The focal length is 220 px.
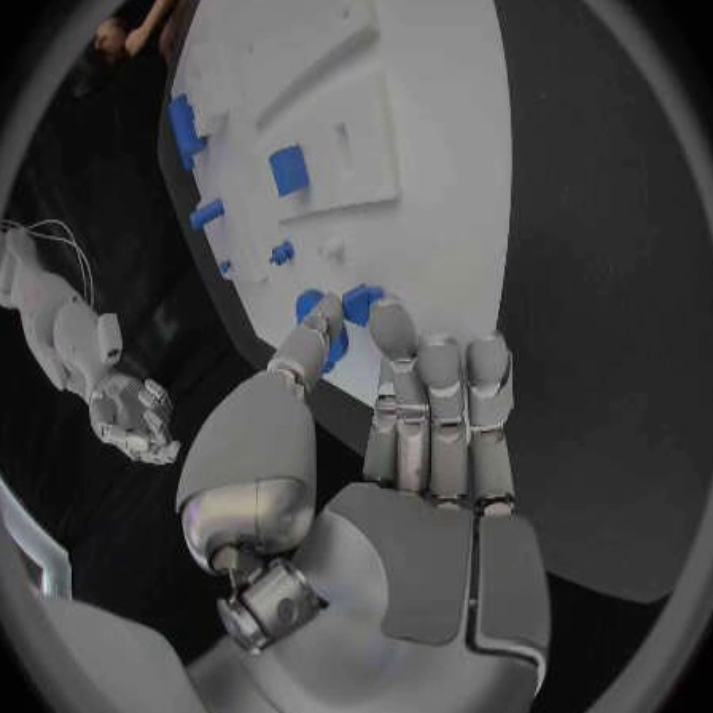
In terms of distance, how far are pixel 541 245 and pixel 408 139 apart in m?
0.073

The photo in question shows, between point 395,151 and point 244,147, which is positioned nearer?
point 395,151

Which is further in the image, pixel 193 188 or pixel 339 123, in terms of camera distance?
pixel 193 188

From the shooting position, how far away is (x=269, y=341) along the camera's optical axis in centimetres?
36.5

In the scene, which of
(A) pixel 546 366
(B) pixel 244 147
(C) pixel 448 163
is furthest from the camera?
(B) pixel 244 147

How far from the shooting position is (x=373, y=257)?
13.0 cm

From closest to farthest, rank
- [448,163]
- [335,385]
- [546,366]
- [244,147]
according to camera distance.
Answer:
[448,163] → [546,366] → [244,147] → [335,385]

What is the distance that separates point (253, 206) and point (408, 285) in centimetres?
16.5

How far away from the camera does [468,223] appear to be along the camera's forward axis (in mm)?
85

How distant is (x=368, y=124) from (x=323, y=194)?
4.7 centimetres

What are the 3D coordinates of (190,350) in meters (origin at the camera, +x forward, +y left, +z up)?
(0.925, 0.863, 0.027)

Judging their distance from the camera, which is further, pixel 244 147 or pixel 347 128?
pixel 244 147

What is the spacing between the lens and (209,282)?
20.54 inches

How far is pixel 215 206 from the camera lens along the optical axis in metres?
0.185

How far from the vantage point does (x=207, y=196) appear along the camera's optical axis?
236 millimetres

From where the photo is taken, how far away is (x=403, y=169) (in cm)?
8.9

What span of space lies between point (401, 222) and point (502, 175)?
0.054 m

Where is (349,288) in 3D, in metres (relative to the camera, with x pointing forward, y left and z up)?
(0.159, 0.006, 0.041)

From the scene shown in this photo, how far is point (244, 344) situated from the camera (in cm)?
57.4

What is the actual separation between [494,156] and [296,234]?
147 mm

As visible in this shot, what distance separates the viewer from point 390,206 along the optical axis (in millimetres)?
104

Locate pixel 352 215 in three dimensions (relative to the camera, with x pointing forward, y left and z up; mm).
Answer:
(122, 3, 69)

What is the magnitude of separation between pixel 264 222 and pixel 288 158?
0.309 feet
